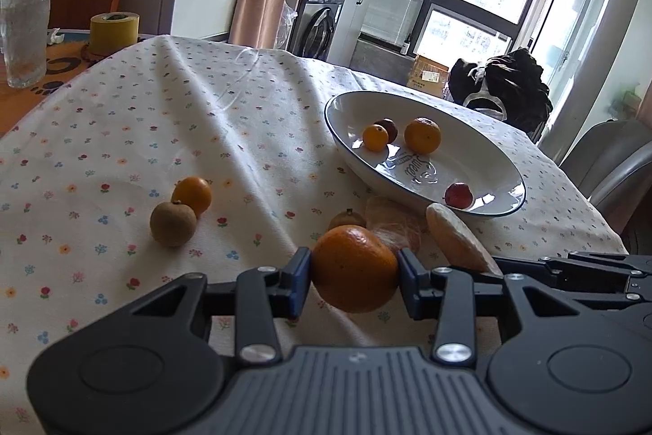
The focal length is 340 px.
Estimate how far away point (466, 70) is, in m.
1.239
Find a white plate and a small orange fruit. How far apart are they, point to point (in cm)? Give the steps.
White plate: at (433, 173), depth: about 33.2 cm
Small orange fruit: at (423, 136), depth: about 34.3 cm
Difference across the image: about 3.9 cm
Depth difference = 34.3 - 33.2 = 1.1 cm
Total distance = sqrt(difference across the image^2 + depth difference^2) = sqrt(3.9^2 + 1.1^2) = 4.1 cm
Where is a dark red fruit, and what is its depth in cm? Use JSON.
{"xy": [458, 195], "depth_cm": 27.6}
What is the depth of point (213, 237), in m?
0.190
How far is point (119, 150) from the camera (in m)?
0.215
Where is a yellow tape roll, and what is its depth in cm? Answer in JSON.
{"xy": [113, 32], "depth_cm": 34.4}
